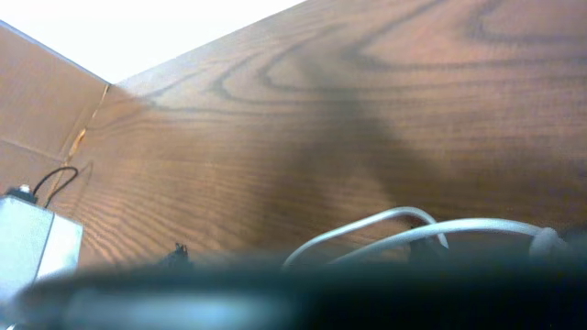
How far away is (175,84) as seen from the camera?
480 mm

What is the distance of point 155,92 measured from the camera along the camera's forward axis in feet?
1.72

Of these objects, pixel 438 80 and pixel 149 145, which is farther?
pixel 149 145

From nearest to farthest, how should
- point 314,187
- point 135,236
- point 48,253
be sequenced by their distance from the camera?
point 48,253, point 314,187, point 135,236

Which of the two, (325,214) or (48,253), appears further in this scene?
(325,214)

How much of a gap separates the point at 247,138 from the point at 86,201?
38.2 centimetres

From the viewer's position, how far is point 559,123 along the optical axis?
148 mm

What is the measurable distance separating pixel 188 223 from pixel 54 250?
0.23m

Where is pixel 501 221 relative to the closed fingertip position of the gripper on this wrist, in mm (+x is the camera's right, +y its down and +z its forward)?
(104, -6, 51)

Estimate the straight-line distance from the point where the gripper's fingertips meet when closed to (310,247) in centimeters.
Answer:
11.3

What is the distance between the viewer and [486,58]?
0.606 feet

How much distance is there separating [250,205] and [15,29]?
0.73m

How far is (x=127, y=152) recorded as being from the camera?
0.48m

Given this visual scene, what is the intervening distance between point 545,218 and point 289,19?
0.31m

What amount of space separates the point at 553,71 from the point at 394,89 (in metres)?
0.09

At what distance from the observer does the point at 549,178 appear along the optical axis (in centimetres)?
14.1

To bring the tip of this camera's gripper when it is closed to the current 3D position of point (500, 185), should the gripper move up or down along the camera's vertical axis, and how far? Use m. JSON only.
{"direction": "up", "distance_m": 0.023}

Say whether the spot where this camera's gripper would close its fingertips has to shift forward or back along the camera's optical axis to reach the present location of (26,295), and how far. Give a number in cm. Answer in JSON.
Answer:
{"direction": "back", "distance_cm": 2.2}

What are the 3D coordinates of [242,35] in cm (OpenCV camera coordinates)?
(-6.6, -17.5, 40.6)

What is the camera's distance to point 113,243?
38.4cm

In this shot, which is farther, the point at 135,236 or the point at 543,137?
the point at 135,236

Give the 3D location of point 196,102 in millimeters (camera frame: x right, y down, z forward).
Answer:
(-128, -84, 405)

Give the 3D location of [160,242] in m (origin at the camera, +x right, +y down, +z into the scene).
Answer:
(-0.141, 0.085, 0.319)

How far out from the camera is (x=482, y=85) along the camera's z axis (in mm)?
179

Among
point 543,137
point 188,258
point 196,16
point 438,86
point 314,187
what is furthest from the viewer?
point 196,16

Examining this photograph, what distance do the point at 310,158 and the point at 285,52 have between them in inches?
5.71

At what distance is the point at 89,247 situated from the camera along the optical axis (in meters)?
0.42
